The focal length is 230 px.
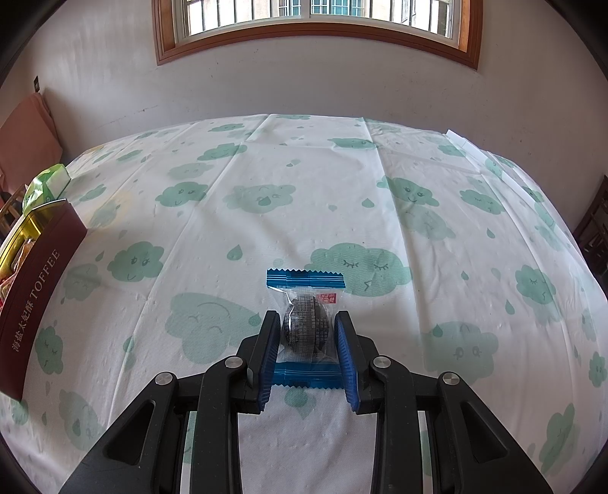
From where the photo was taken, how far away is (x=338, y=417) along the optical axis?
0.316 feet

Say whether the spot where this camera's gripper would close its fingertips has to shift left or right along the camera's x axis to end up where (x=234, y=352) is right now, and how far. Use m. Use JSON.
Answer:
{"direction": "left", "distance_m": 0.040}

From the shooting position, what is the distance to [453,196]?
0.719 feet

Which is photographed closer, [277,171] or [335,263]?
[335,263]

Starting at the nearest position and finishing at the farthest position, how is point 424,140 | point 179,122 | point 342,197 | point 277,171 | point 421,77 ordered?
point 342,197, point 277,171, point 424,140, point 421,77, point 179,122

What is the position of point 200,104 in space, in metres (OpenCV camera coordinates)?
(-0.535, -0.785, 0.928)

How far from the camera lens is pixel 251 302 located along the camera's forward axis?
0.459 feet

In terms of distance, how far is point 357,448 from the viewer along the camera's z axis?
0.084 meters

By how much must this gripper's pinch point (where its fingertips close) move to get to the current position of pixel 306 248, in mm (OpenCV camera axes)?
(0, -43, 38)

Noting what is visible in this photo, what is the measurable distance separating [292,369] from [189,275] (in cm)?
9.9

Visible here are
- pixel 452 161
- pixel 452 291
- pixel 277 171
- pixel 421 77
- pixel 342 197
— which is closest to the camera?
pixel 452 291

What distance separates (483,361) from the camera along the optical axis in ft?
0.350

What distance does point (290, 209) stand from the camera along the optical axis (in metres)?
0.196

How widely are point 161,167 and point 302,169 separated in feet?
0.680

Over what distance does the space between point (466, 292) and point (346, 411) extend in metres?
0.118

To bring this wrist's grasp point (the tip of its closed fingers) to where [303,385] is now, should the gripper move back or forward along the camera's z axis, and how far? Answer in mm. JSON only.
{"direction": "back", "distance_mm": 24}

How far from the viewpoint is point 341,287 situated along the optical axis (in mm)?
127

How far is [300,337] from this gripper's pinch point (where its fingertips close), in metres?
0.022

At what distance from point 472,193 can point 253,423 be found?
12.30 inches

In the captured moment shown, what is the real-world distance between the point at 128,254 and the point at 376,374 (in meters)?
0.210

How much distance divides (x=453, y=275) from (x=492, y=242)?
7.9cm

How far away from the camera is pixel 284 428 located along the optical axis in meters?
0.093

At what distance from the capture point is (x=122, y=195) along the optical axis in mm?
231

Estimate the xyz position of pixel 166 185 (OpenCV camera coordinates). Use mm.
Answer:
(-166, -87, 235)

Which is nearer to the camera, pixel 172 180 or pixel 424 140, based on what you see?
pixel 172 180

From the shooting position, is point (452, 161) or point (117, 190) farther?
point (452, 161)

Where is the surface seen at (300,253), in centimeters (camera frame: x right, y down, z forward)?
(-0.3, -0.3, 16.5)
